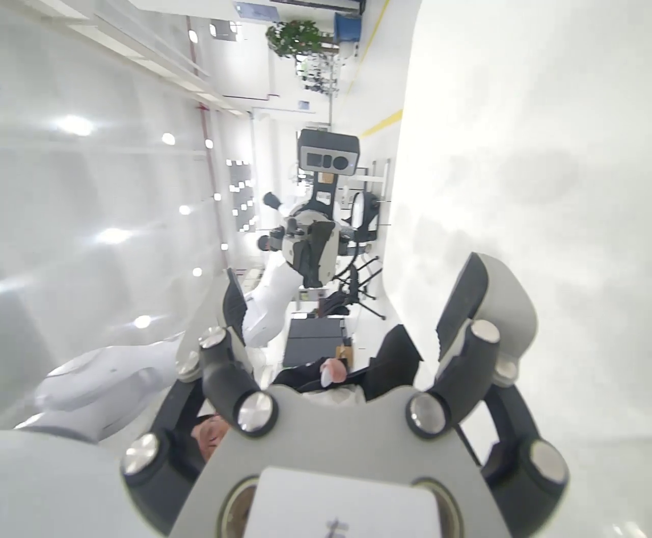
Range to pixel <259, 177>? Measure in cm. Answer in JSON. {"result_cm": 659.2}
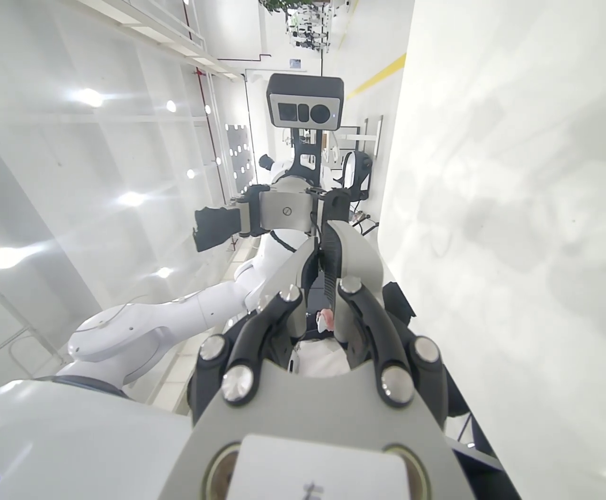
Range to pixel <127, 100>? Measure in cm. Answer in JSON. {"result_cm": 391.0}
